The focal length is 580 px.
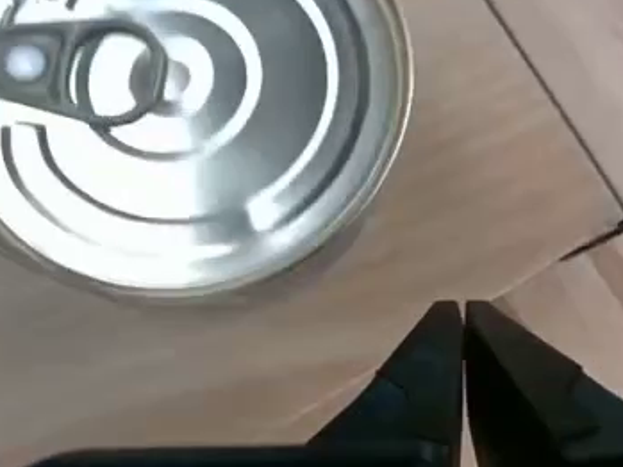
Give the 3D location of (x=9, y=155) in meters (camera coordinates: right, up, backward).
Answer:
(-0.054, 0.014, -0.116)

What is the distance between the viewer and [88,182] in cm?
11.7

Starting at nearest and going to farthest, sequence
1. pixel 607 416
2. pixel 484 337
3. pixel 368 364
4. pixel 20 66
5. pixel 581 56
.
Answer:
1. pixel 607 416
2. pixel 484 337
3. pixel 20 66
4. pixel 368 364
5. pixel 581 56

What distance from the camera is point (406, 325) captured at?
0.466 ft

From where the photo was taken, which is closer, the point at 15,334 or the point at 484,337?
the point at 484,337

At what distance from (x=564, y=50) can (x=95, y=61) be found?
157 millimetres

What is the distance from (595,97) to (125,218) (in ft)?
0.532

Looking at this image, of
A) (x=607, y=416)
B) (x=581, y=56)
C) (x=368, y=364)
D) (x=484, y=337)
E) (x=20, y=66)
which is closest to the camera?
(x=607, y=416)

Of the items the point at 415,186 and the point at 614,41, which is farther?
the point at 614,41

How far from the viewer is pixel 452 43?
0.516 ft

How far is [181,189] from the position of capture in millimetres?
118

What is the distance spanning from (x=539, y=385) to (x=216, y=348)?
0.093 m

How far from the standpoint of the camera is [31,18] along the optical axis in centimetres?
11.9

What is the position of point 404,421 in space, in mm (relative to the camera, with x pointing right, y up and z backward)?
(10, -20, -62)

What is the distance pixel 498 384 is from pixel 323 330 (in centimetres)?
7.3

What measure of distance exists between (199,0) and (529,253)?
0.097 meters

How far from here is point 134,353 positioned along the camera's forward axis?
0.481 ft

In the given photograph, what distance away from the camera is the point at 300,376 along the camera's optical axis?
0.467 feet

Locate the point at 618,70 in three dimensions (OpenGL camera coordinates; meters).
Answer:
(0.111, 0.060, -0.195)

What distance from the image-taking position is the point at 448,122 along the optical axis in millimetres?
152

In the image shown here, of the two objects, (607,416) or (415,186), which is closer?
(607,416)

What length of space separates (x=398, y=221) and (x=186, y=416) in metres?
0.069

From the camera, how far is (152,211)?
0.118 meters
